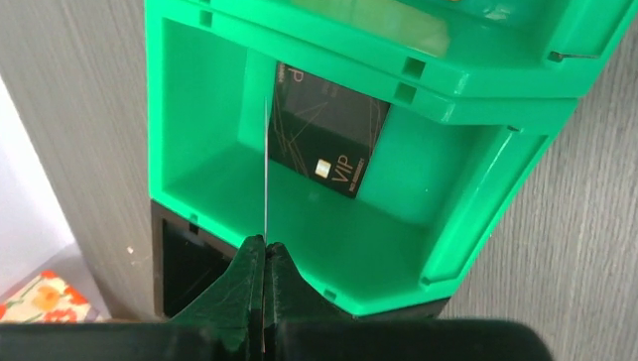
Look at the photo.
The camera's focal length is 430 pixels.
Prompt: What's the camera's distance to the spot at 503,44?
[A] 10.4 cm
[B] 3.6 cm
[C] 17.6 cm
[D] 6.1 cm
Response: [C] 17.6 cm

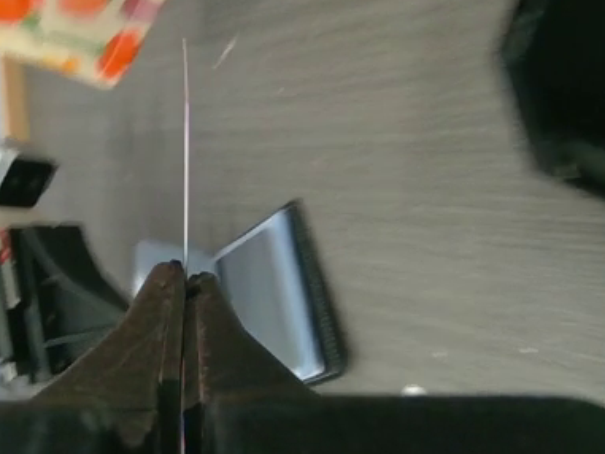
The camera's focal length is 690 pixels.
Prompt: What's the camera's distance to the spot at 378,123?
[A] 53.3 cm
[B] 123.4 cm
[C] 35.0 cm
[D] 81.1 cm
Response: [C] 35.0 cm

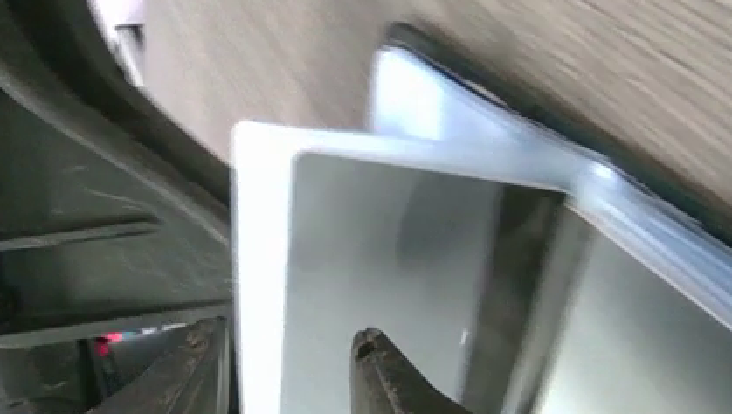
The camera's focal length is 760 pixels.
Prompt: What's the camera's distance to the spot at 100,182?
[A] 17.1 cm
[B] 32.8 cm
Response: [A] 17.1 cm

